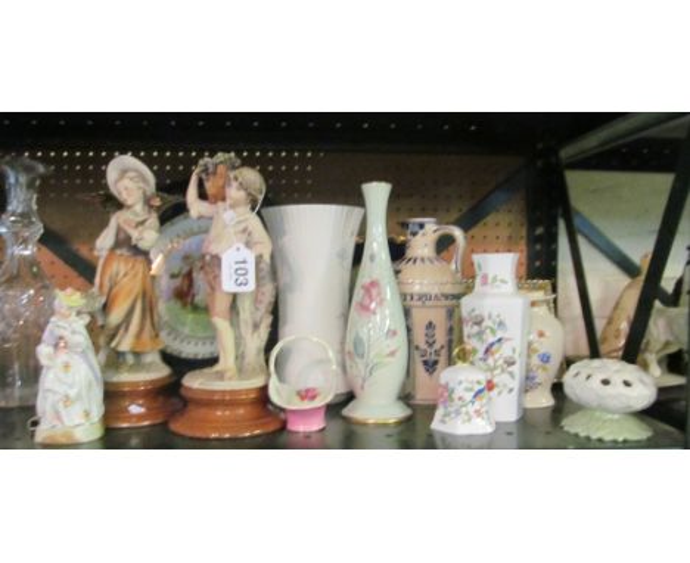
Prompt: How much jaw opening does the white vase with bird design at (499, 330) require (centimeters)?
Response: 7.0

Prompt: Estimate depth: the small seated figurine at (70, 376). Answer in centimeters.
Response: 95.9

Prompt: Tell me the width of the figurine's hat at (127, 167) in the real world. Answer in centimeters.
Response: 5.1

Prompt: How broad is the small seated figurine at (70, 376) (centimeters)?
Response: 5.8

